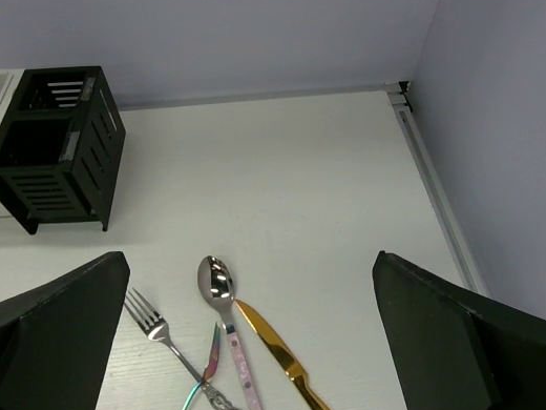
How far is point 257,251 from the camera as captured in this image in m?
0.532

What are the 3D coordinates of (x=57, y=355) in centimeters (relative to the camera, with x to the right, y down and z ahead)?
(-5.1, 3.6, 9.4)

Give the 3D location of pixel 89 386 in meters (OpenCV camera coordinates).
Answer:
(-0.052, 0.051, 0.113)

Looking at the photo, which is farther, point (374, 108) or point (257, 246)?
point (374, 108)

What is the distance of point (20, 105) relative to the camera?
0.503m

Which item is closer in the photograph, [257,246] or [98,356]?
[98,356]

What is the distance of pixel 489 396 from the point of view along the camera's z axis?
78 millimetres

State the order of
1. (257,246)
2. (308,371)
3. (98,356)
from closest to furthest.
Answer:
(98,356) → (308,371) → (257,246)

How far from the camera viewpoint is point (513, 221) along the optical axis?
49.2cm

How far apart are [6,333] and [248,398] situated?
395 mm

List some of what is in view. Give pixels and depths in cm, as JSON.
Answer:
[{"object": "gold knife", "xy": [298, 384], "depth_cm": 44.1}, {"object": "pink-handled spoon", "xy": [230, 342], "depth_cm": 45.9}, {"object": "silver fork", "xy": [163, 336], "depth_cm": 46.6}]

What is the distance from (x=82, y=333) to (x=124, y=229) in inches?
18.31

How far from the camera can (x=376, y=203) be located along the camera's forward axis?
57.7 cm

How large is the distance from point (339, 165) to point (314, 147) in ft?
0.164

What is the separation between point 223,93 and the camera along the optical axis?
717 millimetres

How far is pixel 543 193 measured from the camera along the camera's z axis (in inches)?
17.42

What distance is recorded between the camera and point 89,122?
500 millimetres

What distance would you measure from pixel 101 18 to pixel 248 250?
39.9 centimetres
